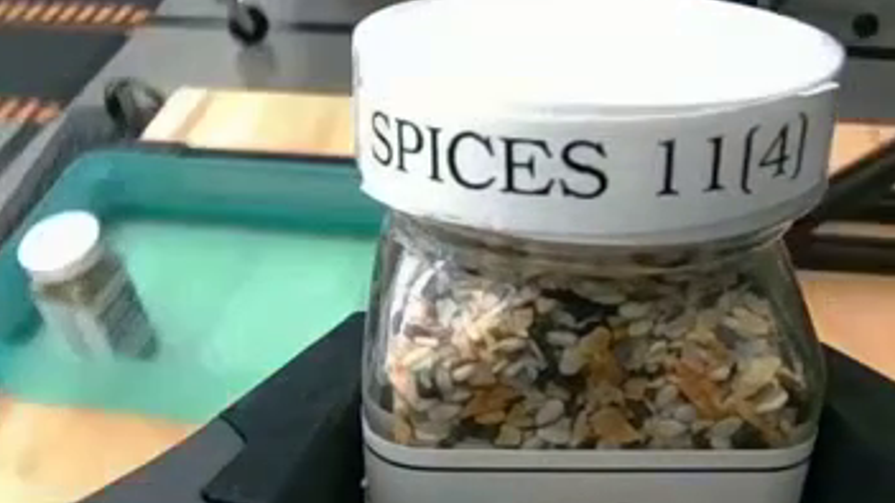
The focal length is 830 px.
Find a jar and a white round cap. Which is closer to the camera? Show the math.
Jar: at (600, 118), depth ≈ 5.5 cm
White round cap: at (59, 246), depth ≈ 48.1 cm
Depths: 5.5 < 48.1
Closer: jar
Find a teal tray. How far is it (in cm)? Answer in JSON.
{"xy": [243, 231], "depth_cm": 64.2}
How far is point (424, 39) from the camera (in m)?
0.07
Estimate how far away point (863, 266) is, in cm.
57.8
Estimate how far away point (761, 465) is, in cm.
7.2
